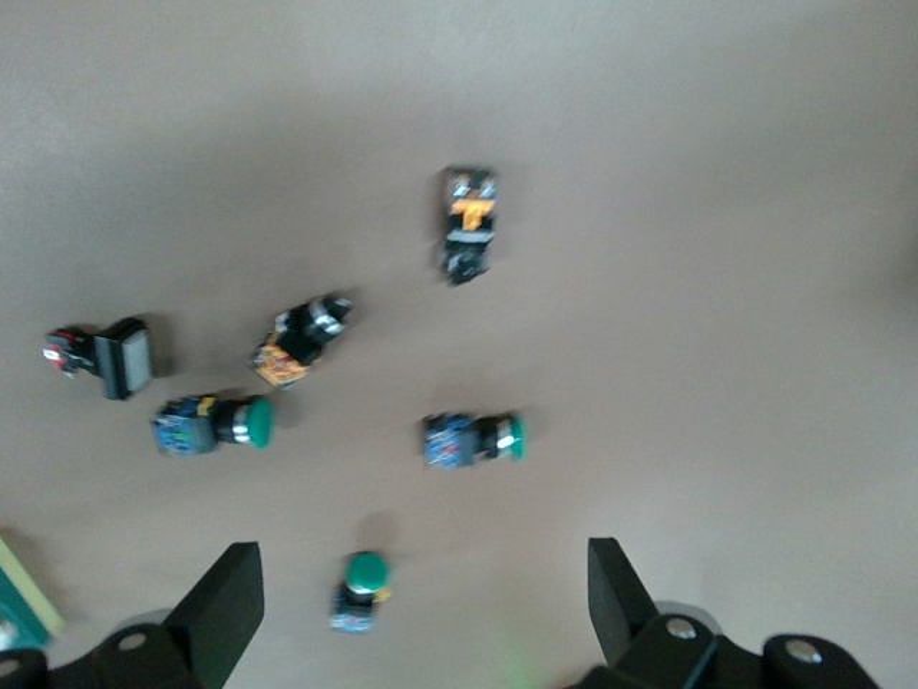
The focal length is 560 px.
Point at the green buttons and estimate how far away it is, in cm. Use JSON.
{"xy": [474, 438], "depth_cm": 43.4}
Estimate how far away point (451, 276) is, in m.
0.377
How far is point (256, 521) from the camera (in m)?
0.481
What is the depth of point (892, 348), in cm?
47.1
